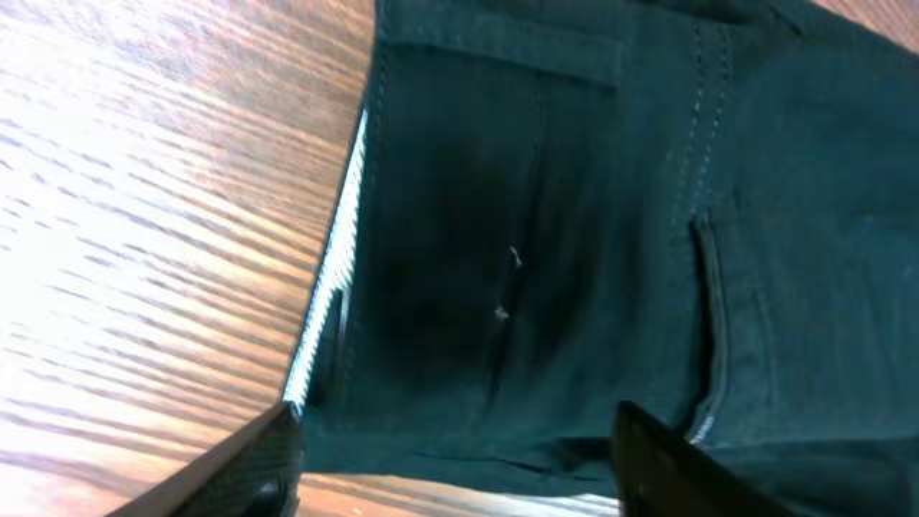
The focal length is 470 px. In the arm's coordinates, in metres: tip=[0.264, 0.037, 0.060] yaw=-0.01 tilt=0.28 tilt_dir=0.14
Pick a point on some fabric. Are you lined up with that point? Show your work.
Fabric: pixel (639, 213)
Going straight down, the gripper lands at: (403, 285)
Offset right in the picture ≈ 0.086 m
Offset up in the picture ≈ 0.018 m
Picture right, in the arm's axes = (cos(yaw), sin(yaw)) = (cos(-0.01), sin(-0.01)) = (1.000, -0.010)
Picture up, in the arm's axes = (-sin(yaw), cos(yaw)) = (0.010, 1.000)
Move = offset right × picture right + offset up × picture up = 0.086 × (1.000, -0.010) + 0.018 × (0.010, 1.000) = (0.086, 0.017) m
Goal = tip + move = (0.264, 0.037) + (0.086, 0.017) = (0.350, 0.054) m
Length of the move = √(0.086² + 0.017²) = 0.088 m
Lined up (within 0.02 m)? 0.088 ≥ 0.02, so no
